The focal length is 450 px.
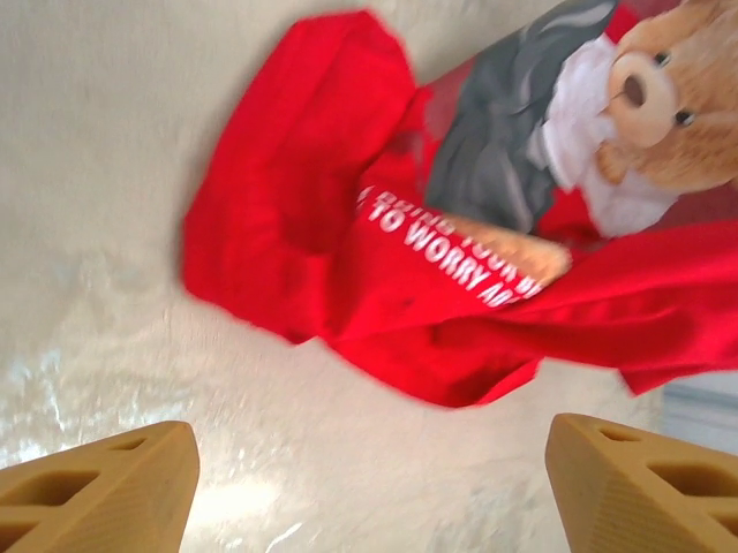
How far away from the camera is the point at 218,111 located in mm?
181

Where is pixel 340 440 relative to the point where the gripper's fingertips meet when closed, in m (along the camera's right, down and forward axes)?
(-0.013, 0.051, 0.134)

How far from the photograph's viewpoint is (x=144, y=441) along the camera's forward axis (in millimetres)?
81

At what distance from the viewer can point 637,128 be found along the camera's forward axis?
0.713 feet

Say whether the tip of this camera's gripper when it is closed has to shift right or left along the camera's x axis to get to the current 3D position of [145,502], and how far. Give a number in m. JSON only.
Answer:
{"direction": "left", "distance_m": 0.038}

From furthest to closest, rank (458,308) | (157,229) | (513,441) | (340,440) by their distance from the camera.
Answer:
(513,441) → (340,440) → (458,308) → (157,229)

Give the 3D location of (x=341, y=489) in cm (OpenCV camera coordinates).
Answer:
(-1.2, 11.0, 22.9)

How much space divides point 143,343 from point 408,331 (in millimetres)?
130

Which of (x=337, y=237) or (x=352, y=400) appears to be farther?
(x=352, y=400)

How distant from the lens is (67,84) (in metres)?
0.146

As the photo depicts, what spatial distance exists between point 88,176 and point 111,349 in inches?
2.35

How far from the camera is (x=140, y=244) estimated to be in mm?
162

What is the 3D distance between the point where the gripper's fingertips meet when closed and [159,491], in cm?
4.0

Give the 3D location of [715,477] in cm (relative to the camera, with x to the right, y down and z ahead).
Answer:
(5.4, 3.1, 6.9)

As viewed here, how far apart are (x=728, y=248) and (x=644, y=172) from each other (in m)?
0.060

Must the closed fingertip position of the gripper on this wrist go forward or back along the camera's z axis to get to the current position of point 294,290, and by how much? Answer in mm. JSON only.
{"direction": "forward", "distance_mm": 85}

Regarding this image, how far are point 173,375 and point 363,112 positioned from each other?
0.143 m

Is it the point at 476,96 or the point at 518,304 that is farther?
the point at 476,96

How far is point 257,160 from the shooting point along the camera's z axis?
18.1 cm

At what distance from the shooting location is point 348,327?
0.595 ft

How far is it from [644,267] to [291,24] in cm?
18.6

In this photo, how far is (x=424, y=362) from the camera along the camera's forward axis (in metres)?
0.255

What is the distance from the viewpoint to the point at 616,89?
0.223 metres

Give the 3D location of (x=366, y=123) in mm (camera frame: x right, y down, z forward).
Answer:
(1, -72, 216)

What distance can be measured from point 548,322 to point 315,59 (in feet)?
0.517

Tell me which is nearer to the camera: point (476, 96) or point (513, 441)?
point (476, 96)

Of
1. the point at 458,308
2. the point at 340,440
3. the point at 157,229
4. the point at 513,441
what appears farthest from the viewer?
the point at 513,441
